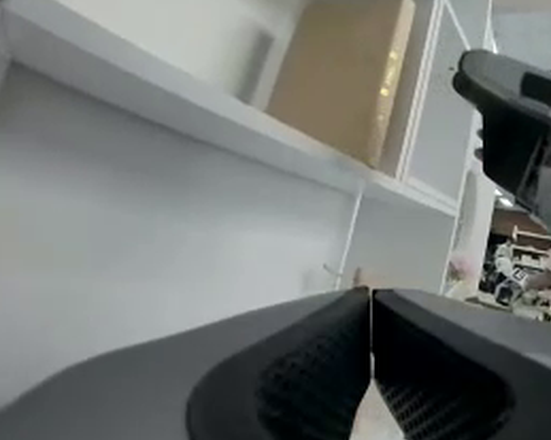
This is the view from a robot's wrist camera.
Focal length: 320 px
**Estimate how far from the lens the spot at pixel (460, 156) is.**
Depth: 573 millimeters.

**Find the depth of the spot at pixel (130, 66).**
It's 160 millimeters away.

**What's the depth of the spot at pixel (132, 336) in this frame?**
That's 466 millimeters.

**Depth to the book seen at (343, 75), please.**
Around 351 millimeters.

**Is the spot at pixel (252, 345) less than 210 millimeters out from the lens?**
Yes.

**Compute the depth of the spot at pixel (211, 296) in camera coordinates.**
Its depth is about 543 millimeters.

